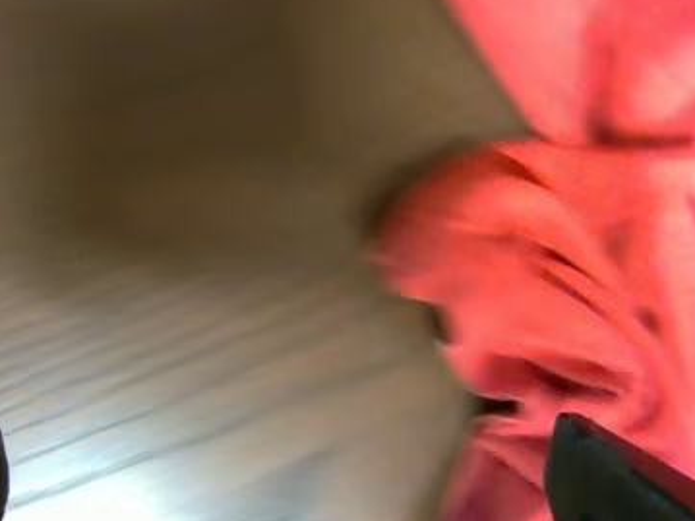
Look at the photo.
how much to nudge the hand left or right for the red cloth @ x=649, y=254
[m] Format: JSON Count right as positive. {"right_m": 0.120}
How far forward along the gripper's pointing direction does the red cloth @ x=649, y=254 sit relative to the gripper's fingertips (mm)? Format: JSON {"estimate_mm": 109}
